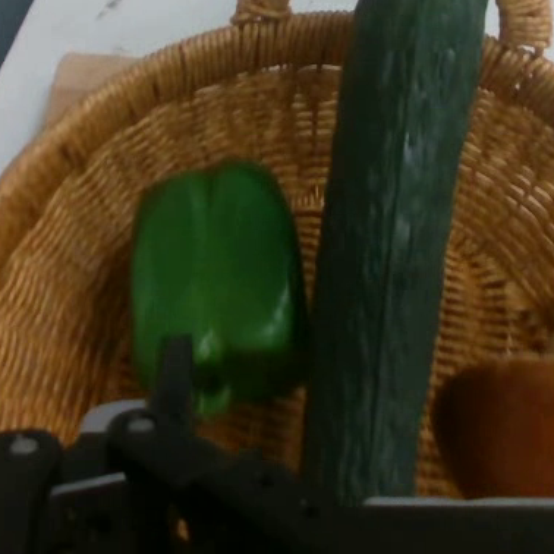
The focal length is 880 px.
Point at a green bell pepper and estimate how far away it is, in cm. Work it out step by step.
Pixel: (219, 276)
Endpoints: (209, 167), (224, 411)
Span in pixels = sqrt((224 - 209)^2 + (411 - 167)^2) = 244 px
True span ≈ 8.5 cm
Distance from the camera = focal length * true span / span in pixels = 880 * 8.5 / 244 = 30.7 cm
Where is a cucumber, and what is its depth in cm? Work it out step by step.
Pixel: (399, 202)
Endpoints: (330, 183), (451, 201)
Span in pixels = sqrt((451 - 330)^2 + (201 - 183)^2) = 122 px
True span ≈ 3.6 cm
Distance from the camera = focal length * true span / span in pixels = 880 * 3.6 / 122 = 26.0 cm
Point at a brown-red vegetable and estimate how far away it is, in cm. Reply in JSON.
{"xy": [523, 430], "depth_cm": 26.3}
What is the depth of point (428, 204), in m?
0.26
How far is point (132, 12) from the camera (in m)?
0.43
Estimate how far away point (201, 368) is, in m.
0.28
